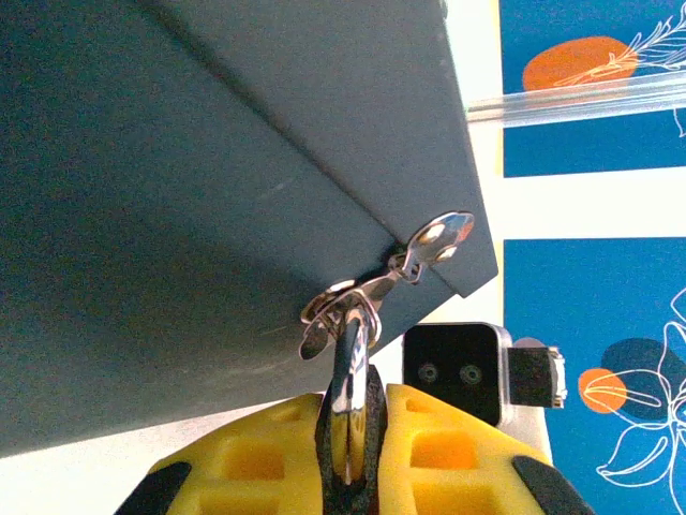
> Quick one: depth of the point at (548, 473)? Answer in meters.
0.059 meters
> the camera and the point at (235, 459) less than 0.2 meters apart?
Yes
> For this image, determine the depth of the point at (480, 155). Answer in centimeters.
75.2 centimeters
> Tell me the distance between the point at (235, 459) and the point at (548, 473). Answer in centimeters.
4.7 centimeters
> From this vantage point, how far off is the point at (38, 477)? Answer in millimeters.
133 millimeters
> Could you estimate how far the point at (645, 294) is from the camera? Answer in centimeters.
60.8 centimeters
